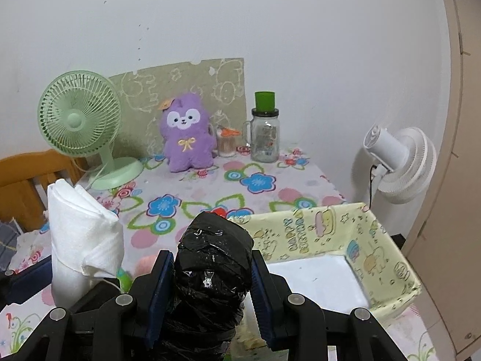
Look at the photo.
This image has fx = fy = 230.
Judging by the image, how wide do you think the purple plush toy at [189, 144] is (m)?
about 0.129 m
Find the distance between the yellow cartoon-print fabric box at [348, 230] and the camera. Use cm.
about 27.7 cm
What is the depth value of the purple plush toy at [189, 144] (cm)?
about 57.5 cm
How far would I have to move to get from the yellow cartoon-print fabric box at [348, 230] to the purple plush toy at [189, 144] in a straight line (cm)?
about 43.3 cm
